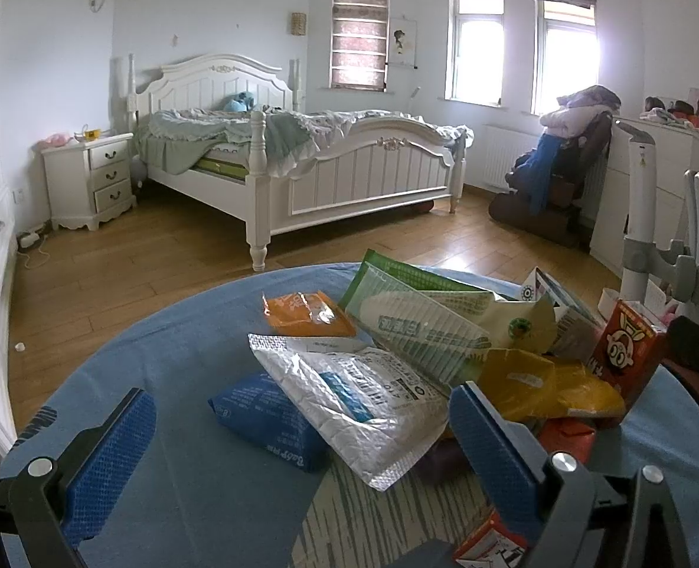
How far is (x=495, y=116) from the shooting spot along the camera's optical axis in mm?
3113

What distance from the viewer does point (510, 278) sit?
180.8 cm

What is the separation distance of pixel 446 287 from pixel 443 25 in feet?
13.458

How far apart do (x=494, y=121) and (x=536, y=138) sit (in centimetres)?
48.5

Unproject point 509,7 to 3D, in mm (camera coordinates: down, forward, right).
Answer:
(-2704, 2564, 1699)

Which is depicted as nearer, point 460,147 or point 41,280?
point 41,280

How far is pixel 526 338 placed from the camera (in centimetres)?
19.3

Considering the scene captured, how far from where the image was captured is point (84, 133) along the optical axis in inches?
67.79

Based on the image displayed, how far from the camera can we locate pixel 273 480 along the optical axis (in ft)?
0.579

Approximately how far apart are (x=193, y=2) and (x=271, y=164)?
2529 millimetres

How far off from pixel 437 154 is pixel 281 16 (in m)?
2.390

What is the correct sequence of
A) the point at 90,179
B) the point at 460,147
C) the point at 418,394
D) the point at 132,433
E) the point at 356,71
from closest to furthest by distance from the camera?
the point at 132,433 < the point at 418,394 < the point at 90,179 < the point at 460,147 < the point at 356,71

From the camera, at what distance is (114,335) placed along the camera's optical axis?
1078 millimetres

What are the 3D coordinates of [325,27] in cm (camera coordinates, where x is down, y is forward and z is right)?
(-285.5, 331.9, -17.2)

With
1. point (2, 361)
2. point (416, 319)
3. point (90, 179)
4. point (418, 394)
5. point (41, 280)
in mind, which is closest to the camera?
point (418, 394)

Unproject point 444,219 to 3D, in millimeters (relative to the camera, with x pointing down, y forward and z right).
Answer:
(-472, 2619, 715)

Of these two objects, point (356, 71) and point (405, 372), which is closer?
point (405, 372)

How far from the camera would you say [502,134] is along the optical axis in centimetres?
310.6

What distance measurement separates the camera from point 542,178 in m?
2.338

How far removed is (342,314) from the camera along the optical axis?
0.266 meters

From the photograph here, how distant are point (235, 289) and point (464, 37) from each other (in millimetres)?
4060

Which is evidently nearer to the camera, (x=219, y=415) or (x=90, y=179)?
(x=219, y=415)

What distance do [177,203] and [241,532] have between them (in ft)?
8.686
